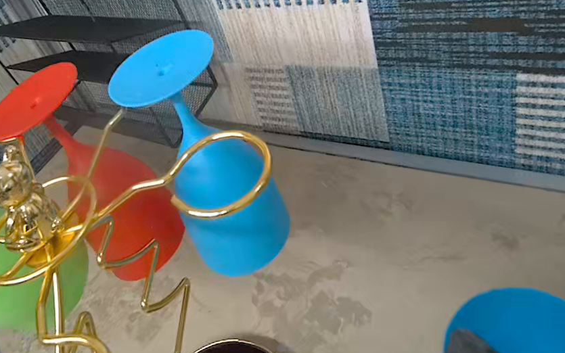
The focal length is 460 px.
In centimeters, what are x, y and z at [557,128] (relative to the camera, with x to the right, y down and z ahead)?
(28.2, -5.2, 51.9)

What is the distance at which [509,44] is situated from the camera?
474 millimetres

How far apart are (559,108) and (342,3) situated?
242mm

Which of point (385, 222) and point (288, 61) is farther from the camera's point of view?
point (288, 61)

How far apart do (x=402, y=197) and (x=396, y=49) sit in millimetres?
161

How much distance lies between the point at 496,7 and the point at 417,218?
22.1 centimetres

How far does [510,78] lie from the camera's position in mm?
499

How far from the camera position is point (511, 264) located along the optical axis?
1.587ft

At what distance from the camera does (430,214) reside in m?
0.541

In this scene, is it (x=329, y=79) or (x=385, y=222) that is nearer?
(x=385, y=222)

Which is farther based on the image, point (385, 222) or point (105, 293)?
point (105, 293)

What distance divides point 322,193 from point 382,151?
0.103 meters

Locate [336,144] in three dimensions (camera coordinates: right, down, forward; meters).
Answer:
(0.072, -0.046, 0.660)

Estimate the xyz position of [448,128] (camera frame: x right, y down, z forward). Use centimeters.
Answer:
(19.5, -5.9, 58.0)

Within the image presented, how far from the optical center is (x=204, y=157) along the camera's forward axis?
32.5 cm

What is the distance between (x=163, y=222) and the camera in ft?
1.264

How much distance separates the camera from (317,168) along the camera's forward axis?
0.628 m

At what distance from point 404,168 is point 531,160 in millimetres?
134

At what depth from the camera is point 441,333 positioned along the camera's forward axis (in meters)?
0.460

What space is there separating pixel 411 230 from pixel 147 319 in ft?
1.030

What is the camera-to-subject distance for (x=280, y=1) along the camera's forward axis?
548mm
